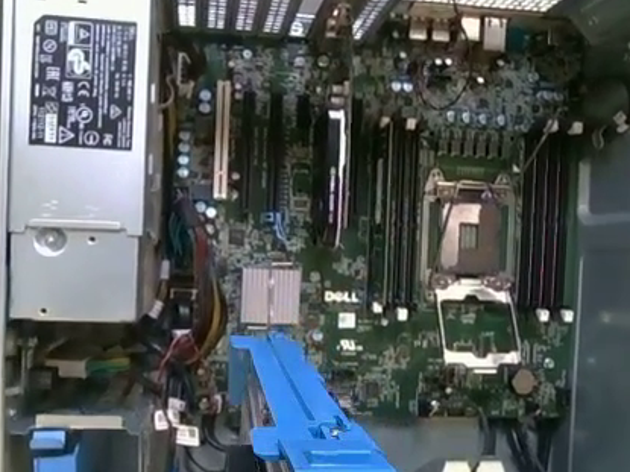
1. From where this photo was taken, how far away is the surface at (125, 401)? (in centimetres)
35.8 centimetres.
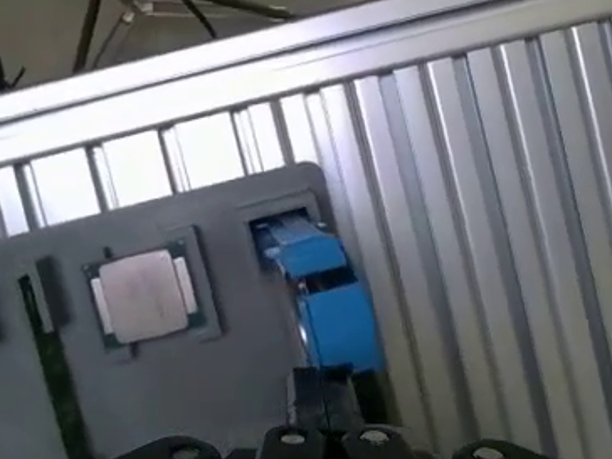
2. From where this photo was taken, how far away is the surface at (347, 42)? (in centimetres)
35.2 centimetres.
